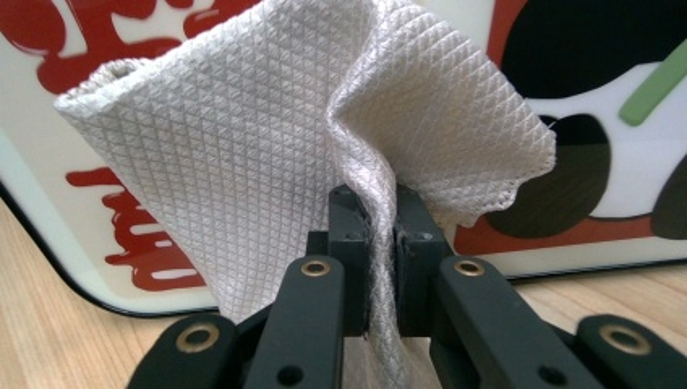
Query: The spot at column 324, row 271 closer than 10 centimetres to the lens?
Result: Yes
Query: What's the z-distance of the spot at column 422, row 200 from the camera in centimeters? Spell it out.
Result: Ten centimetres
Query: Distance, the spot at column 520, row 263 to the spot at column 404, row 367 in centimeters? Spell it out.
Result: Seven centimetres
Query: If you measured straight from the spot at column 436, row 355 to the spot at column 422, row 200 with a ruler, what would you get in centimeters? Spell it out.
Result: Four centimetres
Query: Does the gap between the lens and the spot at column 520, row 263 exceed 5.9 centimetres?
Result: Yes
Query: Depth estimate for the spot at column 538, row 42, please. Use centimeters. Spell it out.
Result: Nine centimetres
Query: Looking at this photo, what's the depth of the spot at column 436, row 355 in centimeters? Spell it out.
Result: Seven centimetres
